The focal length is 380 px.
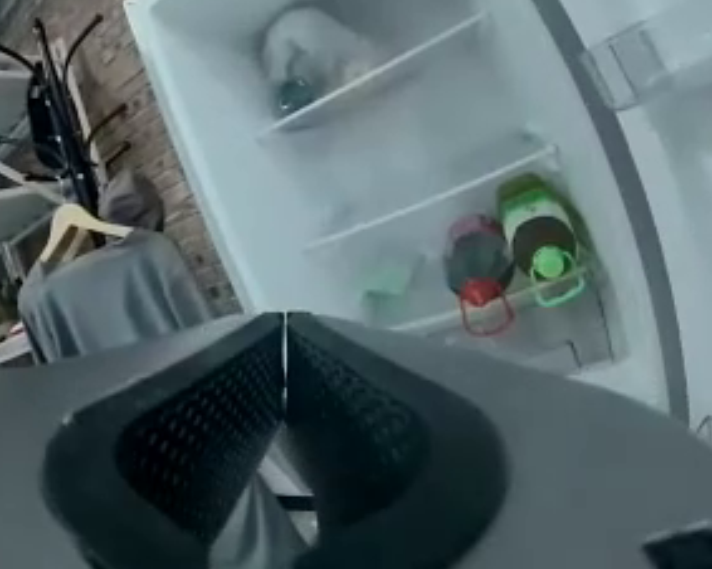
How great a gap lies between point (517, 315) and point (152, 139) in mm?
1186

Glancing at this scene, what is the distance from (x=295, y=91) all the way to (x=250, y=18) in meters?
0.161

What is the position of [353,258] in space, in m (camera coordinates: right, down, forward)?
(-0.005, -0.054, 0.817)

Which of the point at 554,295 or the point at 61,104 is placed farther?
the point at 61,104

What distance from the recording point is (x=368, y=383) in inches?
3.45

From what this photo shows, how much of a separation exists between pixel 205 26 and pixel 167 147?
2.402 feet

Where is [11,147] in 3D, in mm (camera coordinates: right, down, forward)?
(-1612, -510, 1272)

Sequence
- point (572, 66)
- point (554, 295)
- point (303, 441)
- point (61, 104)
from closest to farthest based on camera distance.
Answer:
1. point (303, 441)
2. point (572, 66)
3. point (554, 295)
4. point (61, 104)

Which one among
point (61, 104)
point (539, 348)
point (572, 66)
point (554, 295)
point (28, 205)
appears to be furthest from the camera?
point (28, 205)

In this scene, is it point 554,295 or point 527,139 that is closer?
point 554,295

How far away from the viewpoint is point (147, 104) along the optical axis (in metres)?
1.057

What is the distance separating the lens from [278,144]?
63.8 cm

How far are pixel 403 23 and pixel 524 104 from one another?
0.306 metres

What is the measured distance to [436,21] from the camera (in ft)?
2.075

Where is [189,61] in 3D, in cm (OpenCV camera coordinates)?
(-24.4, -31.7, 45.6)

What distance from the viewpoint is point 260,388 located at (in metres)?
0.109

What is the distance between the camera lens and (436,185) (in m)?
0.809

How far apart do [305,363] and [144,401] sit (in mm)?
48

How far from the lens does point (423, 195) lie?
82.7 centimetres

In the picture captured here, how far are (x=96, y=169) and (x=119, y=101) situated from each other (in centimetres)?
59.2

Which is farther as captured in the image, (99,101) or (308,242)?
(99,101)

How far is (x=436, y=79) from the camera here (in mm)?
707

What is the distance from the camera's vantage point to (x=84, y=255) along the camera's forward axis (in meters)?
0.704
